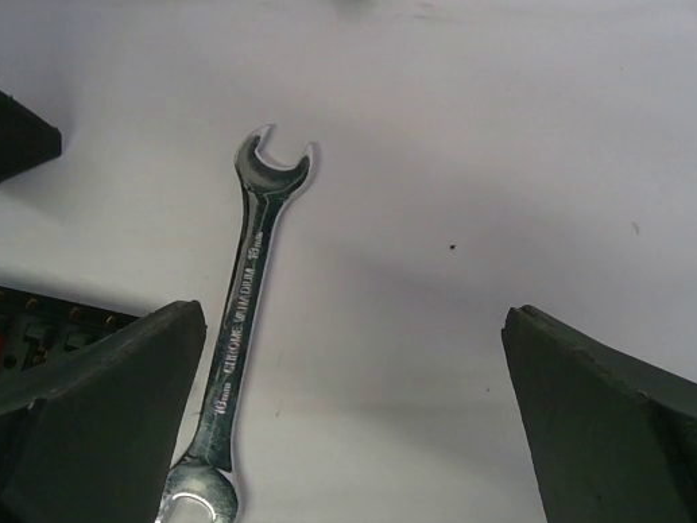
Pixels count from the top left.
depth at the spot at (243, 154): 9.4in.
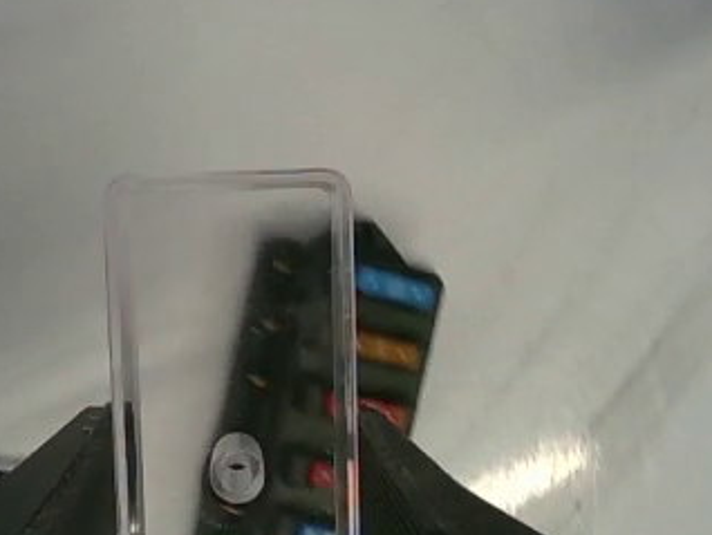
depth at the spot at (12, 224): 8.5in.
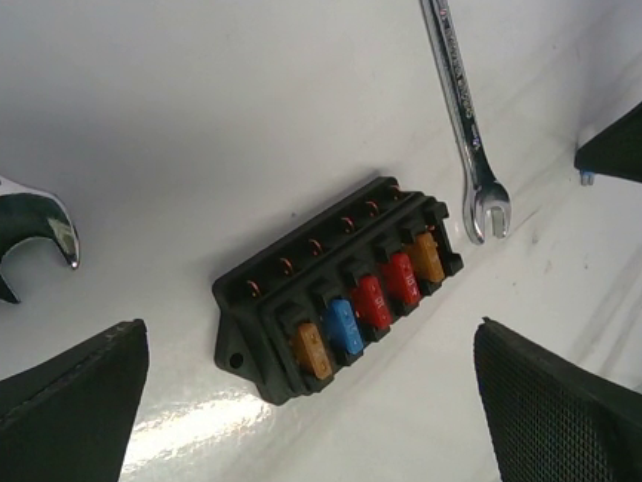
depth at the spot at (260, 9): 8.3in.
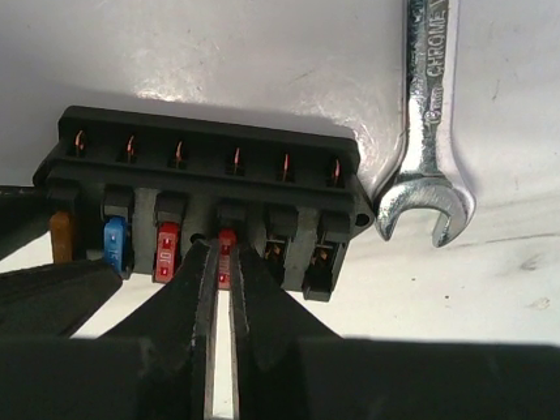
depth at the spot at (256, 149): 6.3in.
